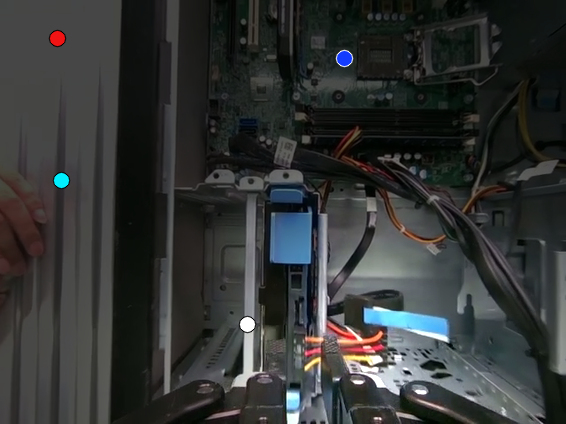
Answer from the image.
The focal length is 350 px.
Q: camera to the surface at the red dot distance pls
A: Approximately 349 millimetres.
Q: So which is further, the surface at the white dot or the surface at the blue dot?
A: The surface at the blue dot sits farther back.
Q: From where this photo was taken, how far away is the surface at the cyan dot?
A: About 346 millimetres.
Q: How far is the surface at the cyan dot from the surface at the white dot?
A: I'd say 274 millimetres.
